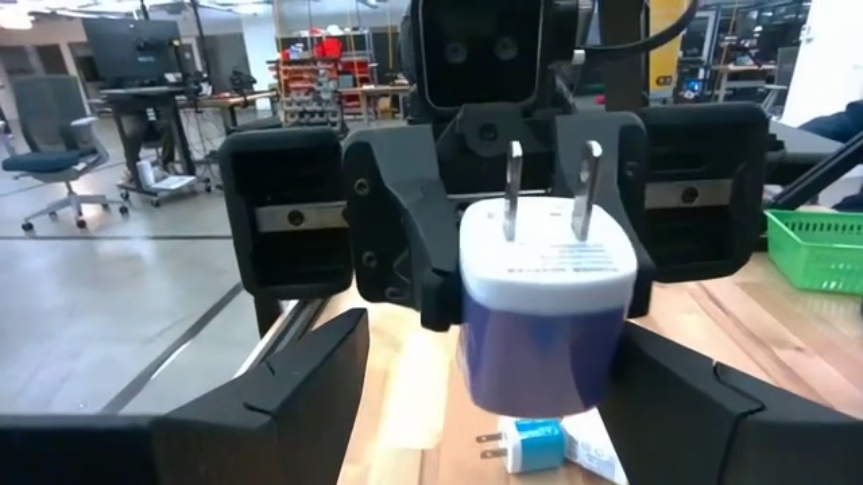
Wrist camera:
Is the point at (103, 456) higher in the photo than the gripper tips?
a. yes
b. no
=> b. no
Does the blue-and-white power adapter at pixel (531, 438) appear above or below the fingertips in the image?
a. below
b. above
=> a. below
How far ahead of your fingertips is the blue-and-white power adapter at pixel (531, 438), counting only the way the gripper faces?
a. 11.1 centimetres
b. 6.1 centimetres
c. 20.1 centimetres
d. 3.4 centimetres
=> a. 11.1 centimetres
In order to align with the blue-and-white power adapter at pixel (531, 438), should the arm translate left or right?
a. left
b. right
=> b. right
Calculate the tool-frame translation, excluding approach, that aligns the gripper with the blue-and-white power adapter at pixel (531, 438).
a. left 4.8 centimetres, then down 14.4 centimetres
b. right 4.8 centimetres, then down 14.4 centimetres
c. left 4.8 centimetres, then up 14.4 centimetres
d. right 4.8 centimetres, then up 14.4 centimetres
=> b. right 4.8 centimetres, then down 14.4 centimetres
